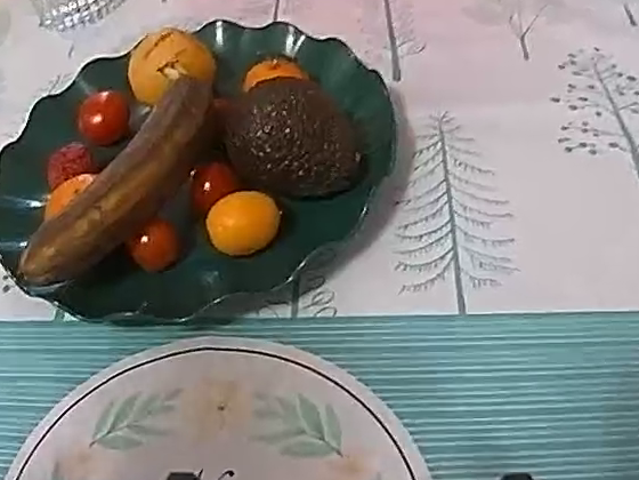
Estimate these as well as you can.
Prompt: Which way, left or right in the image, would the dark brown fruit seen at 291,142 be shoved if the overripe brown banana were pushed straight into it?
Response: right

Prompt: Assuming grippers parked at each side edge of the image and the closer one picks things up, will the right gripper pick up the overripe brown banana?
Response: no

